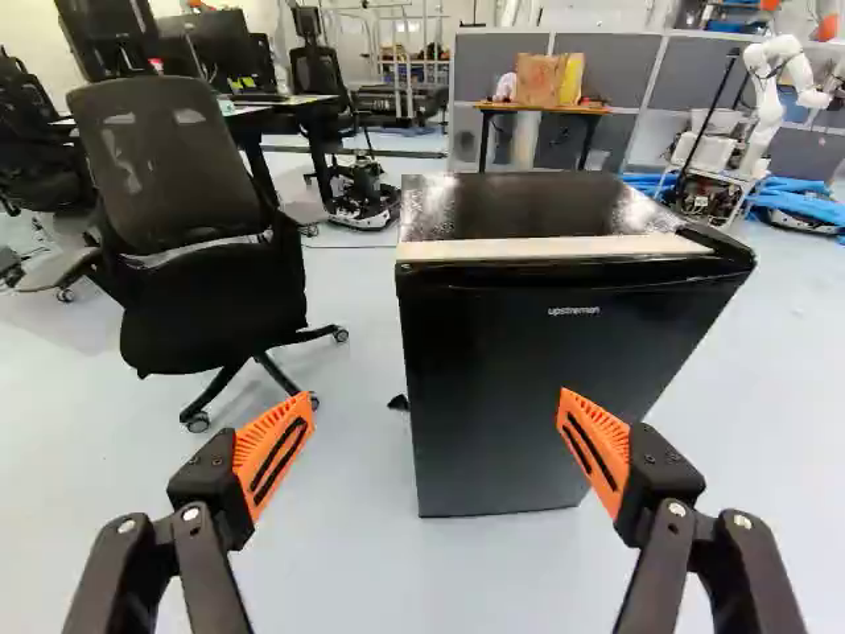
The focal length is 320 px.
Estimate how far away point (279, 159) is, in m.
3.908
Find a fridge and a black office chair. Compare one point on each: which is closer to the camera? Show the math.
Fridge: at (528, 363), depth: about 47.4 cm
Black office chair: at (197, 251), depth: about 95.9 cm
Depths: 47.4 < 95.9
Closer to the camera: fridge
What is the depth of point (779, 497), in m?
0.894
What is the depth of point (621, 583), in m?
0.751
